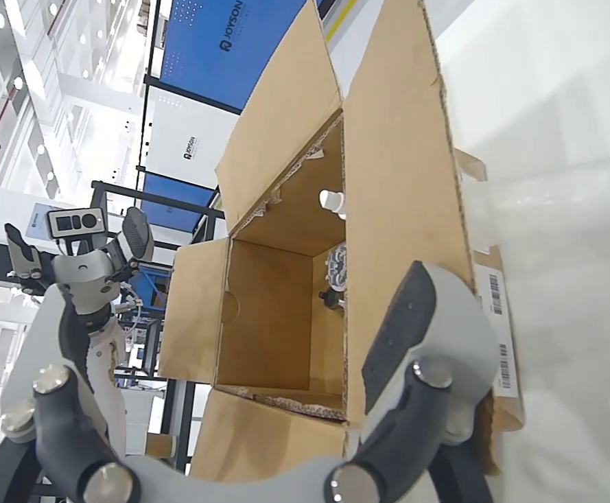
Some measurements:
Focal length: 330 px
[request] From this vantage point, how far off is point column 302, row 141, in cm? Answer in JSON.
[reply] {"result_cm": 32.0}
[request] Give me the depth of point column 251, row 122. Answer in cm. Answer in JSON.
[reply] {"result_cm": 40.9}
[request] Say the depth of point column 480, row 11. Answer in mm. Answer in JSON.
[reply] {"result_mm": 365}
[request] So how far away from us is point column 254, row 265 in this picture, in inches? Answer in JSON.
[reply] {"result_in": 20.0}
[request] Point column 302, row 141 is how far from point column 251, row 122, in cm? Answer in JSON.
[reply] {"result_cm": 12.4}
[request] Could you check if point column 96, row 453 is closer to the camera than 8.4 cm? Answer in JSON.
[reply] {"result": true}
